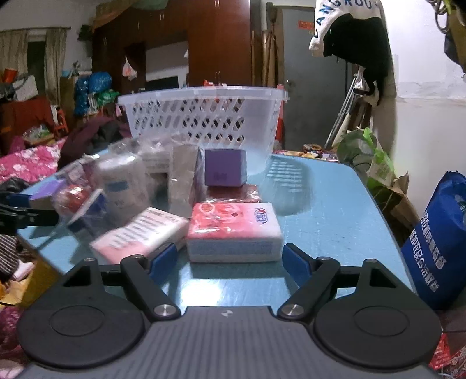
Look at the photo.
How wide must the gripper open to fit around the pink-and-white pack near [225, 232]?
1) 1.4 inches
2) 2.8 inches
2
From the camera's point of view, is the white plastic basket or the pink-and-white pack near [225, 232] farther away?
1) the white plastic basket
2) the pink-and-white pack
1
